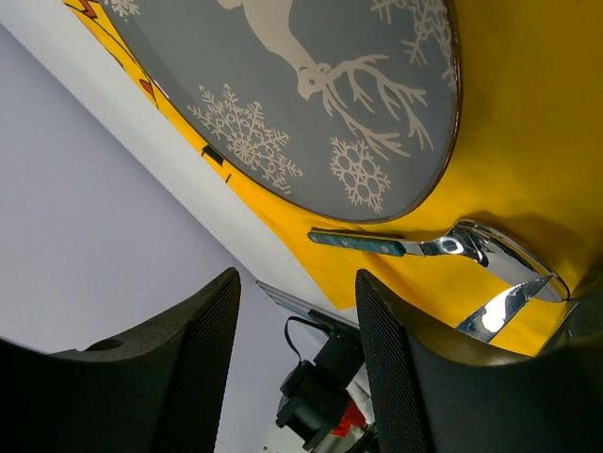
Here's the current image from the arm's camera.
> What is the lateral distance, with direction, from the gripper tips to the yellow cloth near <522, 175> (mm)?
Right: 83 millimeters
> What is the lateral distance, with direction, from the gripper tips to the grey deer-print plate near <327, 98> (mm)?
Right: 13 millimeters
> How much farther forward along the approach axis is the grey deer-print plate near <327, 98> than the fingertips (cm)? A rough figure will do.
7 centimeters
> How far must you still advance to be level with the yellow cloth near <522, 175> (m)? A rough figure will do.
0.02 meters
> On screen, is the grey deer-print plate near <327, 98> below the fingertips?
No
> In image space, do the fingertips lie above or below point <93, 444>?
Above
